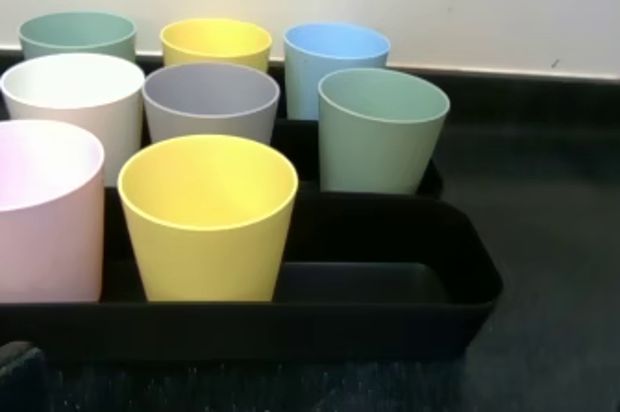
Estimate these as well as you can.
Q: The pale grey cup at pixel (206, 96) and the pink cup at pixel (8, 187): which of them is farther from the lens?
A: The pale grey cup
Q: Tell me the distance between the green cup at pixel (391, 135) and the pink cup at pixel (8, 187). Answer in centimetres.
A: 20.4 centimetres
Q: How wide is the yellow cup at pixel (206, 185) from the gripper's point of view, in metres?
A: 0.068 metres
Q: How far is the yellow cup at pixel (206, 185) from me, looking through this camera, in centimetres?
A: 30.6 centimetres
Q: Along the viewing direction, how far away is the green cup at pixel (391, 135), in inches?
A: 13.6 inches
